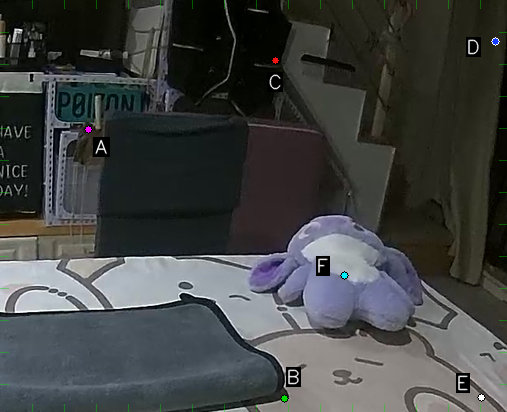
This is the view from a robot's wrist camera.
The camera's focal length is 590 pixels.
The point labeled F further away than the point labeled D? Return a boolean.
false
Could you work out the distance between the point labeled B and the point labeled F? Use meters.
0.22 m
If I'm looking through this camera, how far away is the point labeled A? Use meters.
2.22 m
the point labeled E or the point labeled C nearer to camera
the point labeled E
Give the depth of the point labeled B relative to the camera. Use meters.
0.57 m
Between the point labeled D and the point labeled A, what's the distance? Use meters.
2.28 m
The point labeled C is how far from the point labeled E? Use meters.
1.93 m
